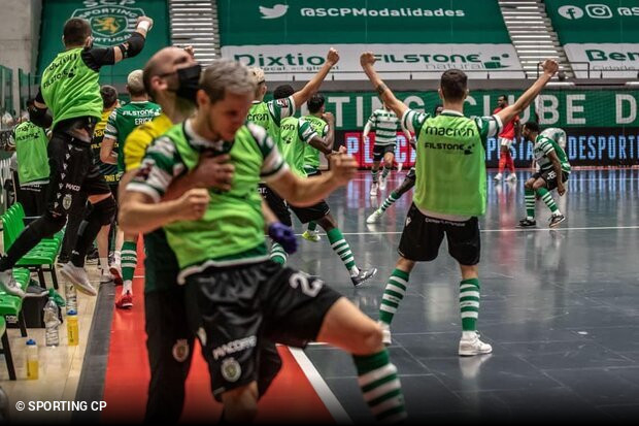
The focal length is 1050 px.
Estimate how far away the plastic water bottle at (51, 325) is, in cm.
821.9
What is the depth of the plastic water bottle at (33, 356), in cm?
724.2
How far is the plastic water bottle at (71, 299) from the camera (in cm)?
957.4
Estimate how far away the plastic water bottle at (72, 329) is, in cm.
826.6
